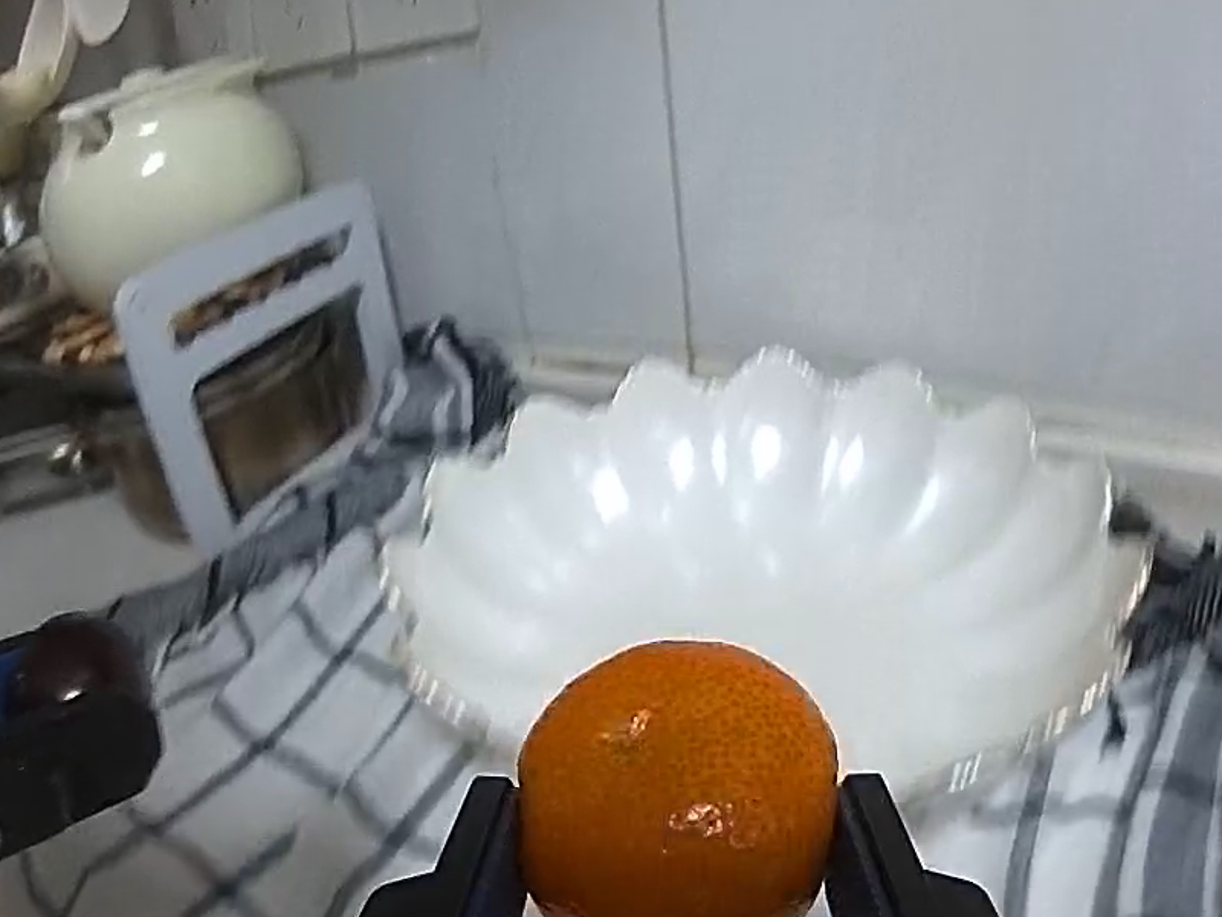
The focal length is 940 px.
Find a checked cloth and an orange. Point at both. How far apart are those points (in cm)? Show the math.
Checked cloth: at (1158, 848), depth ≈ 26.7 cm
Orange: at (682, 774), depth ≈ 10.7 cm
Offset across the image ≈ 17.2 cm
Depth offset = 26.7 − 10.7 = 16.0 cm
Total distance = √(offset across the image² + depth offset²) = √(17.2² + 16.0²) = 23.5 cm
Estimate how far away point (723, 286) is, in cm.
48.0
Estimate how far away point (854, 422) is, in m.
0.45
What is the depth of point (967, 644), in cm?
36.8
